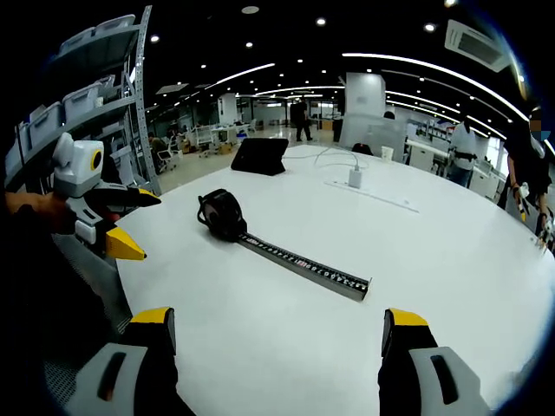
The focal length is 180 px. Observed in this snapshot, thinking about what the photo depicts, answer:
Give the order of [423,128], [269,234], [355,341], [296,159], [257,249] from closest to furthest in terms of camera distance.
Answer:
[355,341] < [257,249] < [269,234] < [296,159] < [423,128]

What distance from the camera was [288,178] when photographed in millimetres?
599

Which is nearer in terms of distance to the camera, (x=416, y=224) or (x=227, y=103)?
(x=416, y=224)

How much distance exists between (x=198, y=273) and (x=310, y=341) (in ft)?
0.637

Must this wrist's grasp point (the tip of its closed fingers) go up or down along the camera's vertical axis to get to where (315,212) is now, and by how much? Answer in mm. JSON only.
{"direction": "up", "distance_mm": 79}

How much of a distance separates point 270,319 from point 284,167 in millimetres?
602

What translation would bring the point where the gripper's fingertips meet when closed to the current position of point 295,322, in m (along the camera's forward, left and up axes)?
(0.068, -0.014, -0.059)

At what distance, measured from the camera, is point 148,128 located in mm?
4202

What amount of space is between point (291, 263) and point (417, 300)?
0.203 metres

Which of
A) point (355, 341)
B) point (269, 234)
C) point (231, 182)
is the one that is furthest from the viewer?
point (231, 182)

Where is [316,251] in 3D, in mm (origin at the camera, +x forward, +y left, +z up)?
(298, -60, -52)

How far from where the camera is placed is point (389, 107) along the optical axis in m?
4.715

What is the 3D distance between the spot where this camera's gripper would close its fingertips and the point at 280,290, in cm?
11.4

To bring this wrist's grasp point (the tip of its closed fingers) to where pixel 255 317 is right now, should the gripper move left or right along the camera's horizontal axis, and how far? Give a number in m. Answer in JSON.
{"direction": "left", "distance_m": 0.034}

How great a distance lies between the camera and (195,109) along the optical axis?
16.027ft

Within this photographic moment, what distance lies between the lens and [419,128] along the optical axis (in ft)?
13.496

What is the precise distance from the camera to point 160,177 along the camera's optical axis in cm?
313.2

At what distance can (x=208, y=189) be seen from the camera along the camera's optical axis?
0.551 m

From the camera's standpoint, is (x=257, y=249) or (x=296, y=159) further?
(x=296, y=159)

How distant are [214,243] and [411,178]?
2.585ft

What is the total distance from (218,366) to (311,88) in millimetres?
6611

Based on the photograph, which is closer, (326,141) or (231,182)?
(231,182)

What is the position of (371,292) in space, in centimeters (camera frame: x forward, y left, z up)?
(21.9, -12.7, -10.0)

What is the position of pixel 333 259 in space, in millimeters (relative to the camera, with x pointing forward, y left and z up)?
(279, -85, -62)

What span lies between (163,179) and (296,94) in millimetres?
4852

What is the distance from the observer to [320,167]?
69.6cm

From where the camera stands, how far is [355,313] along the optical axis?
0.196 meters
